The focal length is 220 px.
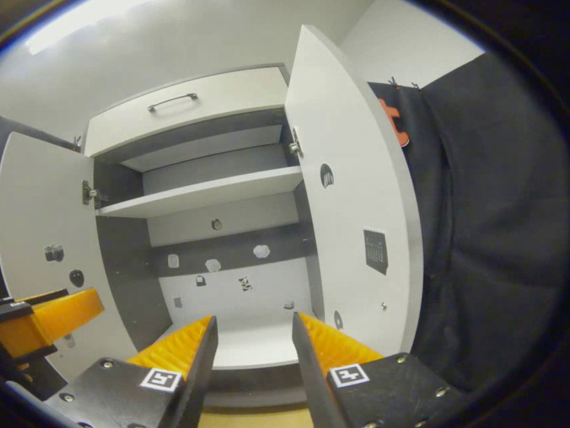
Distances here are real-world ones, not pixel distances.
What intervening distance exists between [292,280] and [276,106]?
1.588ft

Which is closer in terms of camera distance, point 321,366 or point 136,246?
point 321,366

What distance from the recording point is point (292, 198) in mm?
576

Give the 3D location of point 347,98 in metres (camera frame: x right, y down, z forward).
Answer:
(0.060, -0.116, 0.162)

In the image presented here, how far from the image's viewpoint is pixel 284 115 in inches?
15.55

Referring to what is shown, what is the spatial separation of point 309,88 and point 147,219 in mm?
540

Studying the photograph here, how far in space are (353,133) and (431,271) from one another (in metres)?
0.82

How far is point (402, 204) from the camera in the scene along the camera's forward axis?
0.436ft

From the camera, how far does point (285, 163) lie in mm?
573

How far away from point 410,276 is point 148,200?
381 mm

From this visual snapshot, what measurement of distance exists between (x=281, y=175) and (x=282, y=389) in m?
0.64

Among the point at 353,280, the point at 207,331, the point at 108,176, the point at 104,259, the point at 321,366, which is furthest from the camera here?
the point at 108,176

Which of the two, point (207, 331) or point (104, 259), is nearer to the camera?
point (207, 331)

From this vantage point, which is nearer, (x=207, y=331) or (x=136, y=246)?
(x=207, y=331)

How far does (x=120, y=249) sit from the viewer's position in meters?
0.37

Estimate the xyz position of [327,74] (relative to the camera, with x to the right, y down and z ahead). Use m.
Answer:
(0.051, -0.162, 0.175)

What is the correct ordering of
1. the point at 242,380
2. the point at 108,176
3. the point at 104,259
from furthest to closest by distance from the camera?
the point at 242,380, the point at 108,176, the point at 104,259

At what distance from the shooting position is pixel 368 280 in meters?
0.20

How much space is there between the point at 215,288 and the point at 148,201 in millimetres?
351

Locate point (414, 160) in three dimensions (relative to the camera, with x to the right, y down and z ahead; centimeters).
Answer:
(50.3, -23.5, 69.5)

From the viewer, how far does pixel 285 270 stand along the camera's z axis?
1.862 feet

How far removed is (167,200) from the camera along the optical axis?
34.6cm

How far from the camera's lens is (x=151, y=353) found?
0.07 m
